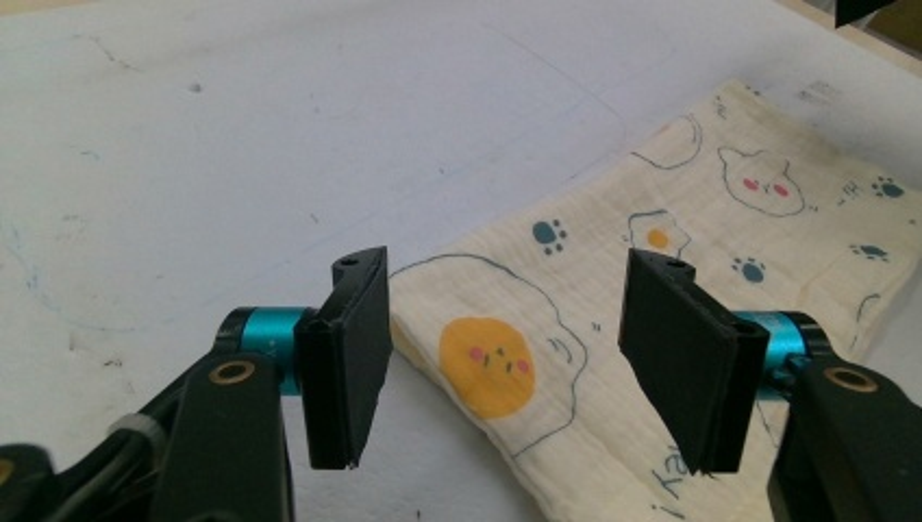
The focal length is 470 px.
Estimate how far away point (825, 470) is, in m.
0.056
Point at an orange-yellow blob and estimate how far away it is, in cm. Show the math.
Location: (486, 353)
Endpoints: (487, 318), (487, 418)
Size in the image = 418 - 318 = 100 px
Real size ≈ 3.5 cm
Distance = focal length · real size / size in the image = 470 · 3.5 / 100 = 16.4 cm
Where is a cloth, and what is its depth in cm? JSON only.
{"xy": [733, 194], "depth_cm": 26.1}
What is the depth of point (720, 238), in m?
0.238
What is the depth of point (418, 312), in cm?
16.7
